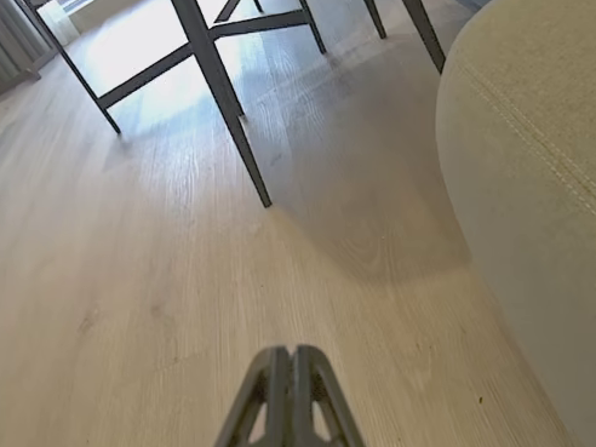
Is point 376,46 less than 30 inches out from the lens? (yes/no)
no
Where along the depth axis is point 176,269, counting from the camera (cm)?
109.6 centimeters
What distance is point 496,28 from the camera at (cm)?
45.0 centimeters
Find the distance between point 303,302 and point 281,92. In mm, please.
775 millimeters
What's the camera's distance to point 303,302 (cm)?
86.0 centimeters
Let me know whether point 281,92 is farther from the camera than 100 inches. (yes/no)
no
